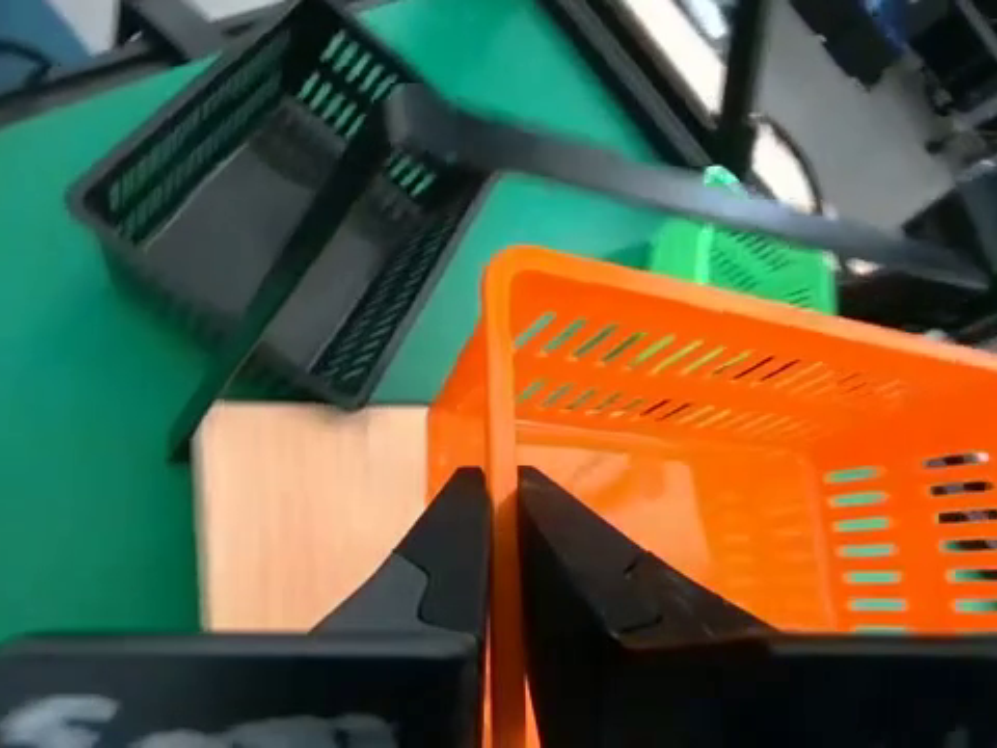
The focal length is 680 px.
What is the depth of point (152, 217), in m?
0.25
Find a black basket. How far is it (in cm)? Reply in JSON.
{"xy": [196, 200], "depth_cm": 27.2}
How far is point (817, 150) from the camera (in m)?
2.61
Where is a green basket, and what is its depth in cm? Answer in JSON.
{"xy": [771, 262], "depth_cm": 42.8}
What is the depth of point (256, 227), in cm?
28.2
